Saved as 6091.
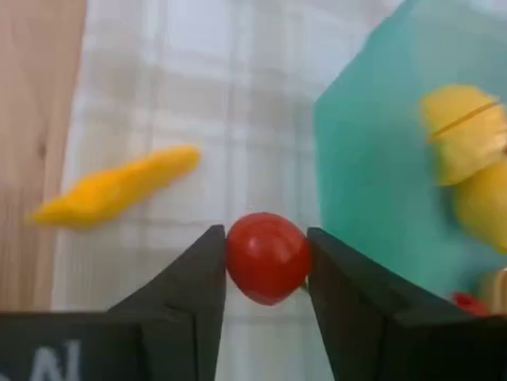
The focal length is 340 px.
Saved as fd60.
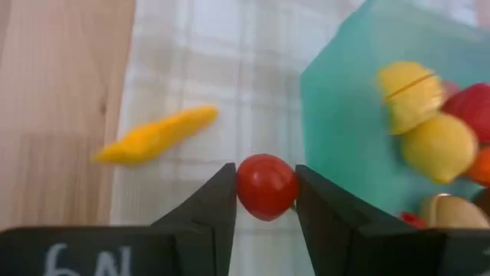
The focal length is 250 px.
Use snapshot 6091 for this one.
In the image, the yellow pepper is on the left.
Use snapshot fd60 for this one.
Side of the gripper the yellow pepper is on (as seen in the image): left
